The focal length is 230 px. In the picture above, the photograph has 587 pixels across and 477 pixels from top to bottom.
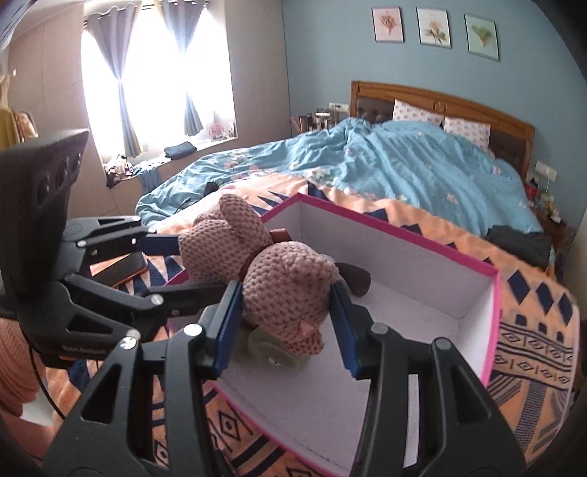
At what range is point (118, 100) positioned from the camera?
145.2cm

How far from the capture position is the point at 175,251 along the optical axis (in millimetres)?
166

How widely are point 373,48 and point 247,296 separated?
242.6 cm

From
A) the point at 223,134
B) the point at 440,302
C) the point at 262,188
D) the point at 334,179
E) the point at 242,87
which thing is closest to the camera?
the point at 440,302

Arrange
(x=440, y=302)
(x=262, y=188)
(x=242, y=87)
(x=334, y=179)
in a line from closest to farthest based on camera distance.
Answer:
(x=440, y=302)
(x=262, y=188)
(x=334, y=179)
(x=242, y=87)

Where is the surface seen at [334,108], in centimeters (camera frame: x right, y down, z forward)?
(54.9, -134.4, 218.4)

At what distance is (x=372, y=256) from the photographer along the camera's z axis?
0.265 m

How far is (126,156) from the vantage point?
1.774 m

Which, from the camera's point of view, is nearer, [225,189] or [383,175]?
[225,189]

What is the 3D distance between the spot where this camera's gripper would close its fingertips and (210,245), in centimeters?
5.7

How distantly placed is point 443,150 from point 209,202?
4.306ft

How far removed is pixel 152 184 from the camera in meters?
1.821

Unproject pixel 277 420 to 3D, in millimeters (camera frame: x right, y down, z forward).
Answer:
(-8, 198, 174)

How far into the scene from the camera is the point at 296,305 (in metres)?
0.109

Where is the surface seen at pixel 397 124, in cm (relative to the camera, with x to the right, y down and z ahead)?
(84.4, -79.7, 141.1)

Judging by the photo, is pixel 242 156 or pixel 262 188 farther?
pixel 242 156

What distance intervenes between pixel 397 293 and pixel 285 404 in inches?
7.93

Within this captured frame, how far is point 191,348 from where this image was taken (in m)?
0.066

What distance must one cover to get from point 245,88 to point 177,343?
2.682m

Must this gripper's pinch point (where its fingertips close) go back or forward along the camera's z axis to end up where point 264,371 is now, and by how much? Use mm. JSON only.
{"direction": "forward", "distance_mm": 91}

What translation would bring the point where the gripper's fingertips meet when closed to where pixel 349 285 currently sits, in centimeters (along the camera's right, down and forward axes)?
(7.6, 2.9, 12.8)

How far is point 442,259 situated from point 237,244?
0.211 m

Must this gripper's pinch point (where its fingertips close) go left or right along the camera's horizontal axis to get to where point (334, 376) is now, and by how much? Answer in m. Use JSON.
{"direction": "right", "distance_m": 0.054}

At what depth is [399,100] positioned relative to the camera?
1547 mm

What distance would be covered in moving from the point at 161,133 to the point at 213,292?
251.0cm

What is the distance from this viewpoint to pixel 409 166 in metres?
0.902

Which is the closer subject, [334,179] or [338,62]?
[334,179]
